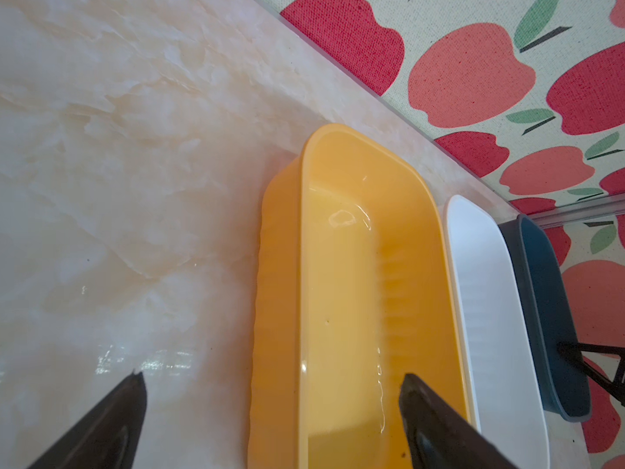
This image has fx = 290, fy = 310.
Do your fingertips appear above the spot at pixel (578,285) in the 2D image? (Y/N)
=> N.
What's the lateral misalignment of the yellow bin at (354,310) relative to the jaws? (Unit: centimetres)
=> Right: 7.6 centimeters.
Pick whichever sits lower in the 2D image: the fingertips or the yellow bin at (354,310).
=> The fingertips.
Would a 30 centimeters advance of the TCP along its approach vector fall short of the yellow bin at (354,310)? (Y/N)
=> N.
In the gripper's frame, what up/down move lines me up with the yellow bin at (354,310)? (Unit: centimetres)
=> Down: 9.5 centimeters.
